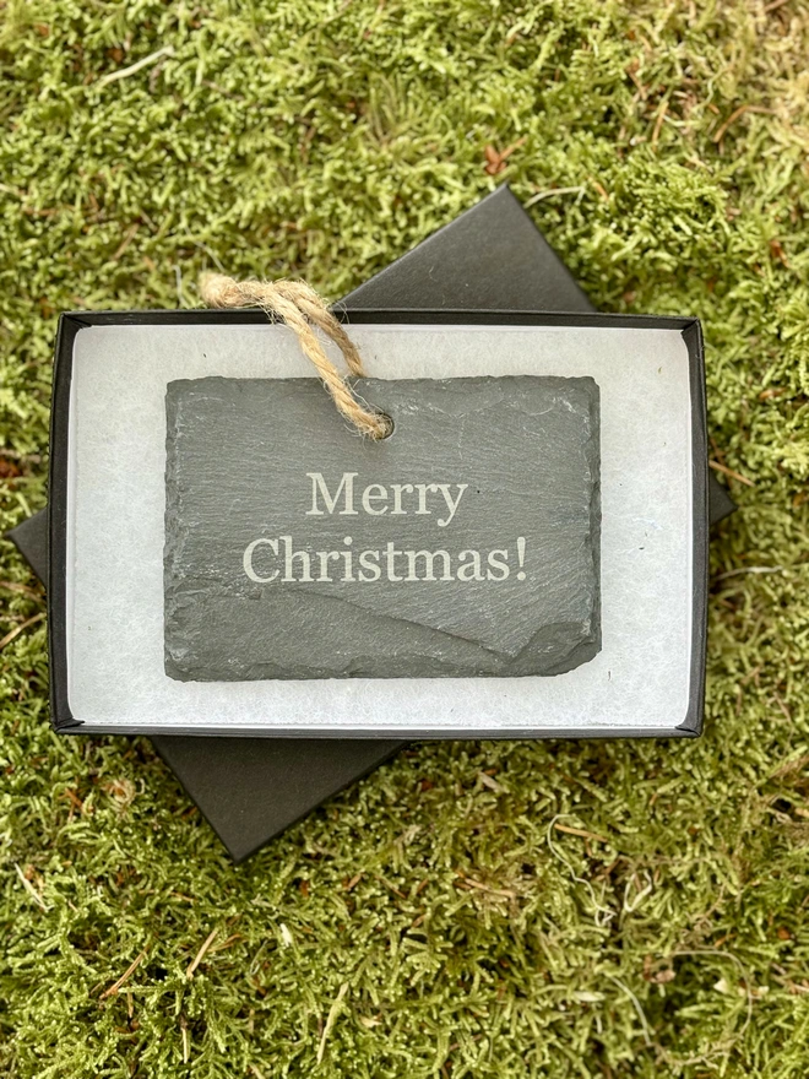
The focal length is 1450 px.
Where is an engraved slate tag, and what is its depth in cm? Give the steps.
Location: (381, 531)
Endpoints: (168, 538), (598, 524)
Size in pixels = sqrt((598 - 168)**2 + (538 - 524)**2) = 430 px
Physical size ~ 9.9 cm
Depth = focal length * physical size / size in pixels = 1450 * 9.9 / 430 = 33.4 cm
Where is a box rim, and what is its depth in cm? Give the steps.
Location: (372, 315)
Endpoints: (48, 511), (705, 497)
Size in pixels = sqrt((705 - 48)**2 + (511 - 497)**2) = 657 px
Physical size ~ 15.3 cm
Depth = focal length * physical size / size in pixels = 1450 * 15.3 / 657 = 33.8 cm
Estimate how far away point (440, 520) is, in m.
0.332
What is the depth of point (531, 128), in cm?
39.6
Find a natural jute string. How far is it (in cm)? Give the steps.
Location: (303, 325)
Endpoints: (207, 274), (391, 426)
Size in pixels = sqrt((391 - 207)**2 + (426 - 274)**2) = 239 px
Physical size ~ 5.4 cm
Depth = focal length * physical size / size in pixels = 1450 * 5.4 / 239 = 32.8 cm
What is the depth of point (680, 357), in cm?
34.5
